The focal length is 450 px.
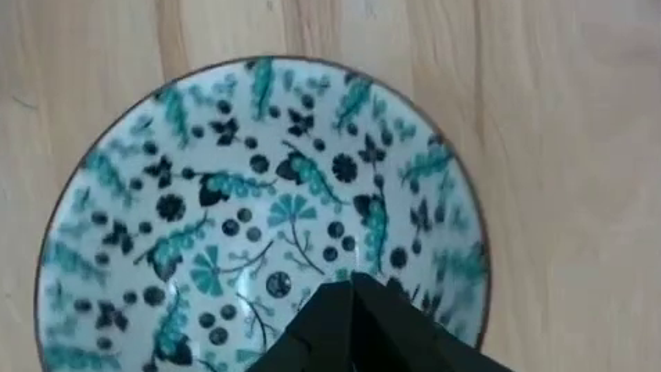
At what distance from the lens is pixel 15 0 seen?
0.562 feet

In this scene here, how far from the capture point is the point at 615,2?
0.192 m

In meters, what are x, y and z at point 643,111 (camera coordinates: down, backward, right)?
(-0.030, -0.193, 0.128)

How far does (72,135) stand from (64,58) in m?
0.030

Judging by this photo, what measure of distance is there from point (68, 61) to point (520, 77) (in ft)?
0.595

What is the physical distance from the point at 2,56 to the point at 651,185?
27.0 cm

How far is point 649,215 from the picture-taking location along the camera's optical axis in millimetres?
194

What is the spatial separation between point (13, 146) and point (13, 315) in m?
0.069

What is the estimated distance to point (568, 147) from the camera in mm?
191

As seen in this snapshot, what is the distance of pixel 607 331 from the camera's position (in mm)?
194

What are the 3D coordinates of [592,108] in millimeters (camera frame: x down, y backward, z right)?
(-31, -192, 107)

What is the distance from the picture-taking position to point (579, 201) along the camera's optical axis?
192mm

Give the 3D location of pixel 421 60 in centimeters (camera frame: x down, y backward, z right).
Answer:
(-5.0, -18.6, 3.6)

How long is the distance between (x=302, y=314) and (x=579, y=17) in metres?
0.178

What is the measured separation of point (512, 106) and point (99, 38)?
16.8 cm

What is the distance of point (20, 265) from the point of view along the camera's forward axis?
173 millimetres

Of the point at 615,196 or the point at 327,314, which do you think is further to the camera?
the point at 615,196

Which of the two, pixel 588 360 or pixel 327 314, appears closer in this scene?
pixel 327 314

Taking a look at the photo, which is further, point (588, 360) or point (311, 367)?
point (588, 360)

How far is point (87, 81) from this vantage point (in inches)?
6.84

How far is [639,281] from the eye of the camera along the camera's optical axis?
0.194 metres
